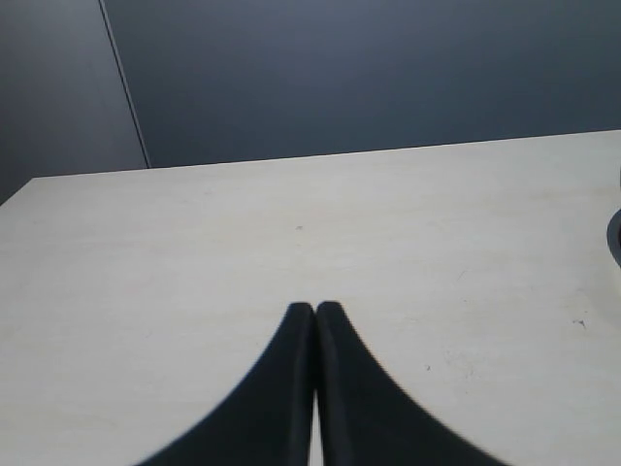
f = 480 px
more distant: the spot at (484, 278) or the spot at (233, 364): the spot at (484, 278)
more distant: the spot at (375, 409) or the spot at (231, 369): the spot at (231, 369)
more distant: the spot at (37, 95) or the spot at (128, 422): the spot at (37, 95)
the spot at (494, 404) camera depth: 12.4 inches
